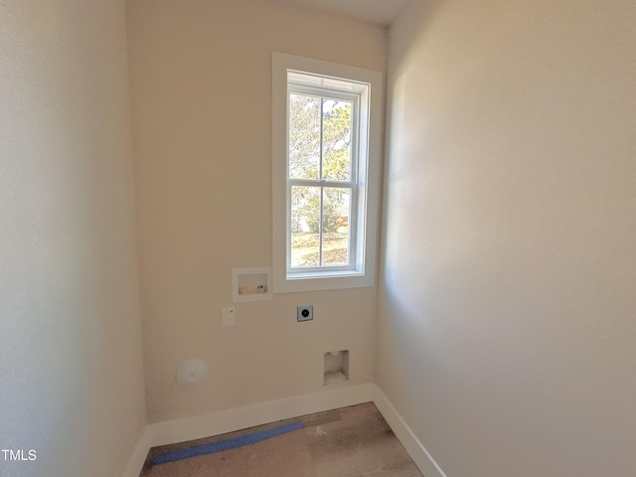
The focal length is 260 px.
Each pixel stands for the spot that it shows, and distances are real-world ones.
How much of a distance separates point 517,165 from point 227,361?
1.76 meters

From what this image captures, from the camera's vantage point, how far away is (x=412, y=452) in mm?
1473

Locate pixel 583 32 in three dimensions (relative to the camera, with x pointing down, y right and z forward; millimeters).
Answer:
(-585, 754, 737)

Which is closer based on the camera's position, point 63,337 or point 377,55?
point 63,337

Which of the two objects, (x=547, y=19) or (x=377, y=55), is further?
(x=377, y=55)

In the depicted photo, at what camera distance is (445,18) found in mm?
1238

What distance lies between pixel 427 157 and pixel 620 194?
781mm

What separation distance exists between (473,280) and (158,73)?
184 cm

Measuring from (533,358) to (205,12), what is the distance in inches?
85.4

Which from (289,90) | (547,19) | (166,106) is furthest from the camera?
(289,90)

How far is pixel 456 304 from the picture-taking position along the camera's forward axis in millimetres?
1197

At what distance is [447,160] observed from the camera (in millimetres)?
1236

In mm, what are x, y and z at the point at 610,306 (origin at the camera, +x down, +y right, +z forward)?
(184, 789, 700)

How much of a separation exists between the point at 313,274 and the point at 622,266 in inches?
54.3

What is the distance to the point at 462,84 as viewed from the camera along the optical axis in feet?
3.76

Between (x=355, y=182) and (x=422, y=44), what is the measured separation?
2.76 feet

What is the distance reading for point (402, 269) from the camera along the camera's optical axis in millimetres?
1595

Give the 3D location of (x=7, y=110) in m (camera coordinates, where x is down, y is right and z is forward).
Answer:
(-0.32, -0.78, 0.65)

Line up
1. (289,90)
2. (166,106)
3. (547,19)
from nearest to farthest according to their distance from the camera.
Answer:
(547,19) → (166,106) → (289,90)

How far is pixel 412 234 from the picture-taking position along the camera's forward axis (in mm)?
1497

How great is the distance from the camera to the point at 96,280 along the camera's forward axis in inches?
40.9

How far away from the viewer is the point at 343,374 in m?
1.92

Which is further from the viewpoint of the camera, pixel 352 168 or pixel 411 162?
pixel 352 168
